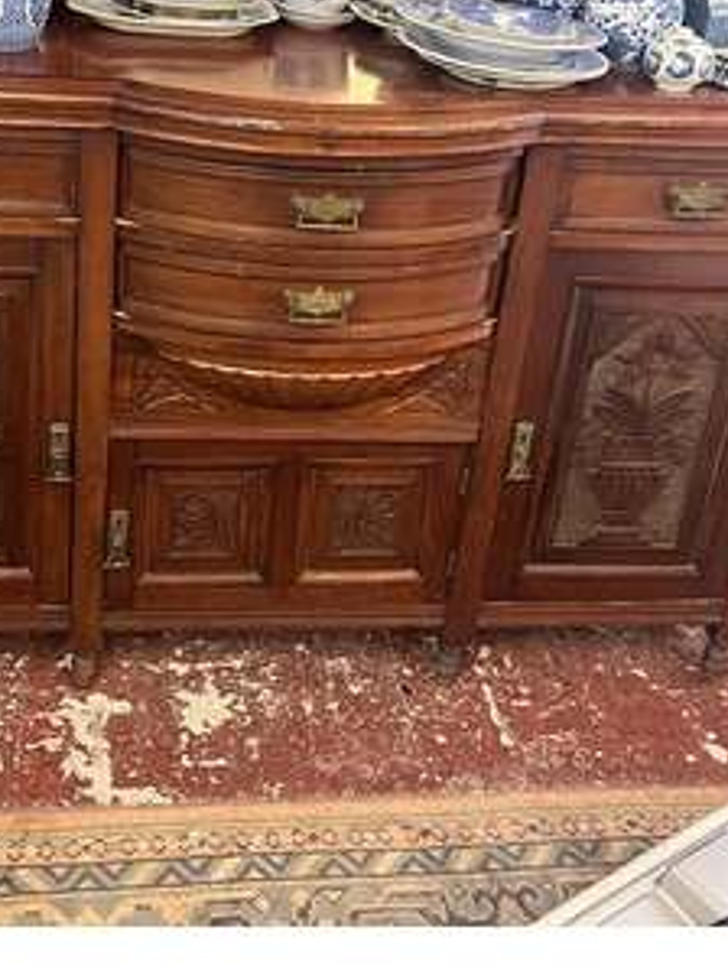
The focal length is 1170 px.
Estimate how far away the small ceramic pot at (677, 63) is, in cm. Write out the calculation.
Edges: (641, 60), (715, 60)
True size ≈ 9.7 cm
Size in pixels = 715 - 641 = 74 px
Depth = focal length · true size / size in pixels = 1170 · 9.7 / 74 = 153.4 cm
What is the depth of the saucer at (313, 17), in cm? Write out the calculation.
Edges: (276, 10), (354, 16)
True size ≈ 11.3 cm
Size in pixels = √((354 - 276)² + (16 - 10)²) = 78 px
Depth = focal length · true size / size in pixels = 1170 · 11.3 / 78 = 169.5 cm
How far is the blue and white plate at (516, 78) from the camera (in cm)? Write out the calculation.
Edges: (398, 42), (610, 70)
True size ≈ 27.0 cm
Size in pixels = √((610 - 398)² + (70 - 42)²) = 214 px
Depth = focal length · true size / size in pixels = 1170 · 27.0 / 214 = 147.6 cm
